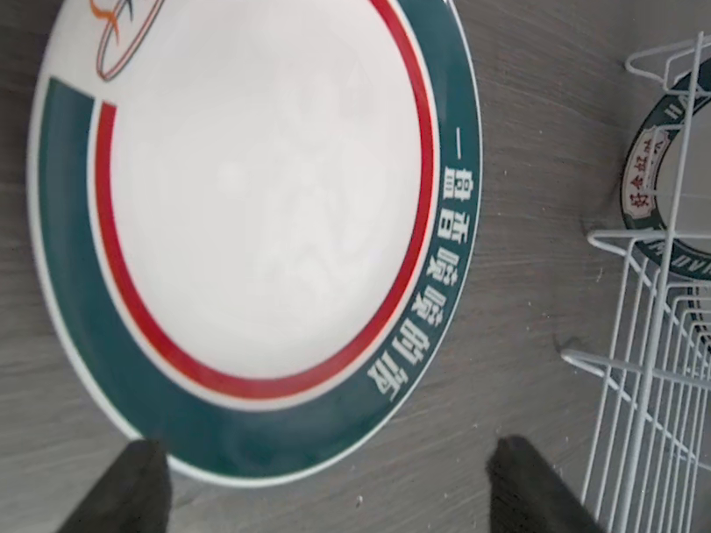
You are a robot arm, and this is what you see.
distance camera the spot at pixel (x=385, y=323)
Roughly is fine. Around 262mm.
What's the range from the camera to the spot at pixel (x=598, y=6)? Roughly is fine. Around 428mm.
Report the depth value at the spot at pixel (x=276, y=399). Roughly is fine. Around 222mm.
how far away is the spot at pixel (x=333, y=491) from the spot at pixel (x=297, y=368)
Roughly is fine. Around 73mm.
Work out how far the spot at pixel (x=377, y=311) is from the spot at pixel (x=385, y=323). Roughly is fine. Around 6mm.
Depth to the spot at pixel (x=377, y=311), please. Roughly is fine. Around 260mm.
how far away is the spot at pixel (x=276, y=399) from the spot at pixel (x=598, y=6)
Roughly is fine. Around 373mm.
From the camera, how far is the spot at pixel (x=333, y=491)? Roughly is fine. Around 278mm.
